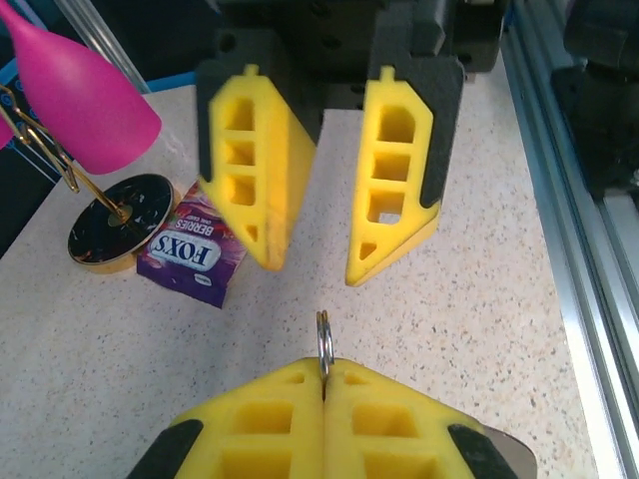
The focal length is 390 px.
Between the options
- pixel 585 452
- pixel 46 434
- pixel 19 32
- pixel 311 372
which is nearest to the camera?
pixel 311 372

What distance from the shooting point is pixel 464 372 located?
29.5 centimetres

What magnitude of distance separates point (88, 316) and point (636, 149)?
0.59 metres

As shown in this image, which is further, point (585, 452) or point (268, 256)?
point (585, 452)

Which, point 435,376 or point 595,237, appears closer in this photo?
point 435,376

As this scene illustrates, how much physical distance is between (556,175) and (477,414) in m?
0.25

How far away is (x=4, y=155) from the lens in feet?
1.92

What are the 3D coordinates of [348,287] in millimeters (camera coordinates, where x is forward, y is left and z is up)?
(369, -28, -46)

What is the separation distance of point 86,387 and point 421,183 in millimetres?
414

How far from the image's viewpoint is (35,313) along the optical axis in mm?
470

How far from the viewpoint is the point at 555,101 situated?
438mm

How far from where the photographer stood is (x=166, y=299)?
1.391 ft

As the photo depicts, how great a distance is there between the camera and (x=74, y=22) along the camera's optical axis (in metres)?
0.69

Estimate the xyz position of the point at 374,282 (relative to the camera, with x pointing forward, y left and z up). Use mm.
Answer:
(363, -52, -41)

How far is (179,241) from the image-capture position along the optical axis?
429mm

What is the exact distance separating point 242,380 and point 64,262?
1.094ft

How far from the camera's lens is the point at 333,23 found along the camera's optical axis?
0.12 meters
